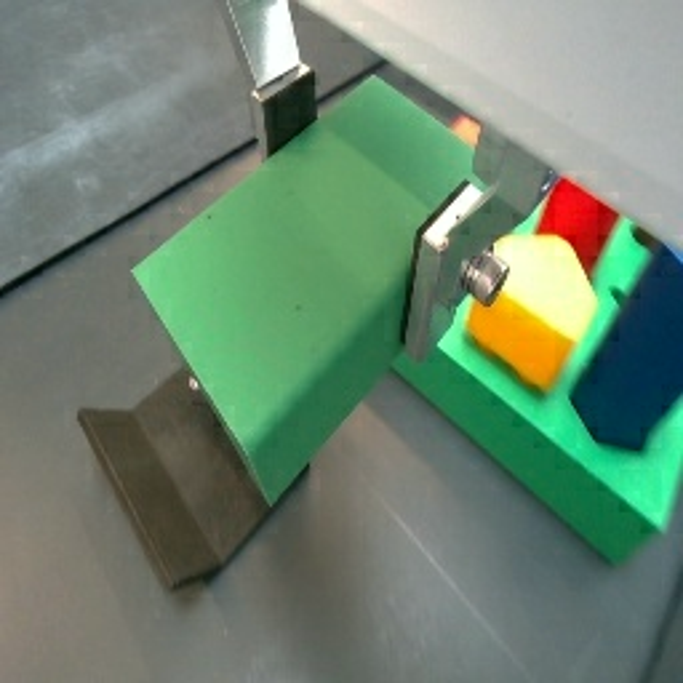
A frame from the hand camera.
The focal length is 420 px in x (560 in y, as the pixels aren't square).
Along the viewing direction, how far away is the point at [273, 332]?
111 mm
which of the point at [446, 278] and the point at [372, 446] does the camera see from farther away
the point at [372, 446]
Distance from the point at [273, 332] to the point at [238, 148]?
428 mm
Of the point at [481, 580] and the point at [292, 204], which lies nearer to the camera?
the point at [292, 204]
